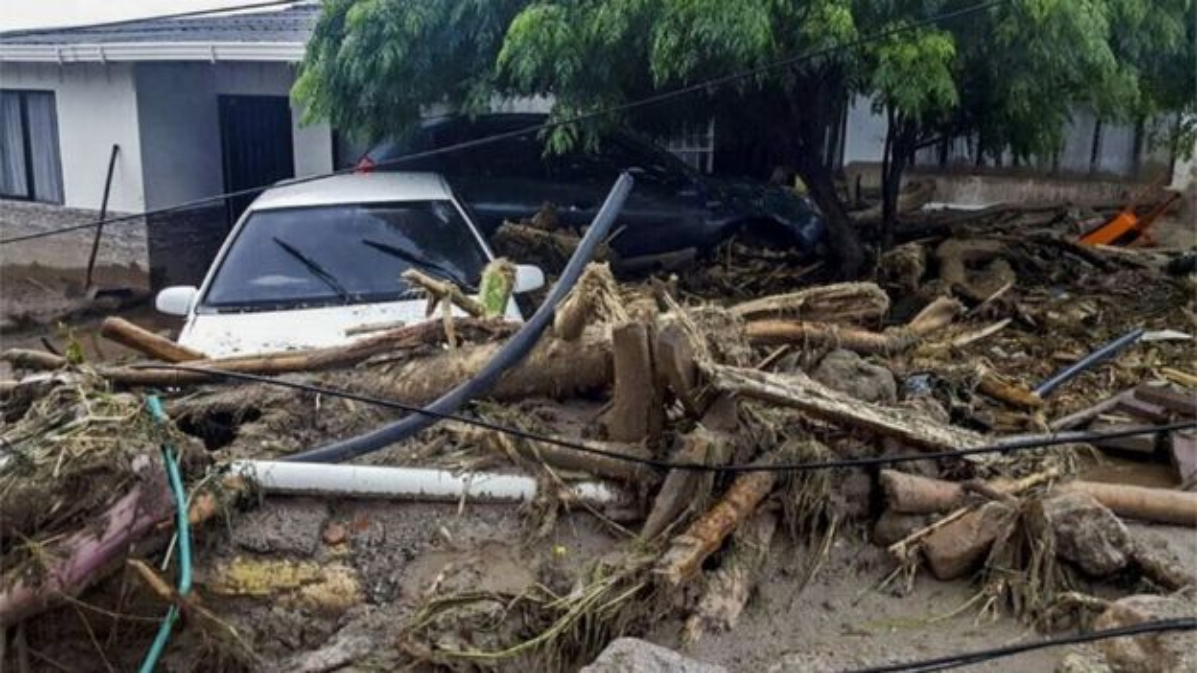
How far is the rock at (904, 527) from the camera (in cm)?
405.9
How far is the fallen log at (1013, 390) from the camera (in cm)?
543.8
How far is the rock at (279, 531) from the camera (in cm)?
376.2
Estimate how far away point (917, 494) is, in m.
4.051
